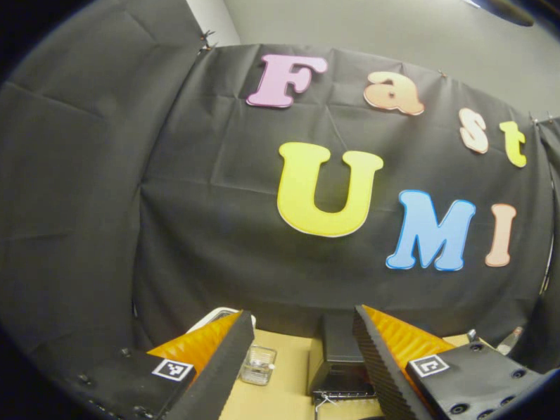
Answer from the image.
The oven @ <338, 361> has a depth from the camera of 35.3 centimetres.
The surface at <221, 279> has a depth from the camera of 75.4 centimetres.
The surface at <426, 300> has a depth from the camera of 65.7 centimetres.
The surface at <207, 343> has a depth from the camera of 9.3 centimetres.
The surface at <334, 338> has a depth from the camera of 44.8 centimetres.
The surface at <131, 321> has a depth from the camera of 67.6 centimetres.
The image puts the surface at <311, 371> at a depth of 43.0 centimetres.
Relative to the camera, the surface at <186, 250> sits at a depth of 77.4 centimetres.
